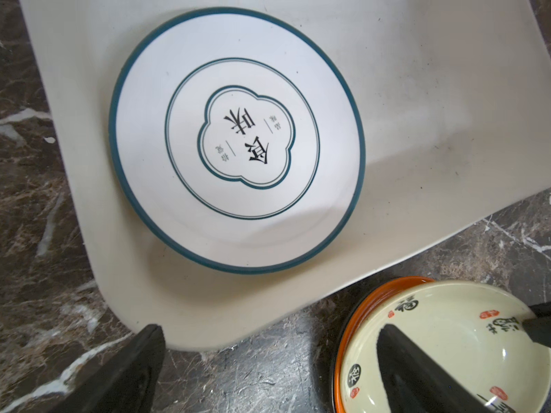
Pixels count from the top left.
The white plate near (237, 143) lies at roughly 16.9 centimetres from the camera.
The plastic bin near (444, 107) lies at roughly 26.8 centimetres from the camera.
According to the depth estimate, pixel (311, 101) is 19.1 centimetres from the camera.
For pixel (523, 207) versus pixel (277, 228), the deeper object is pixel (523, 207).
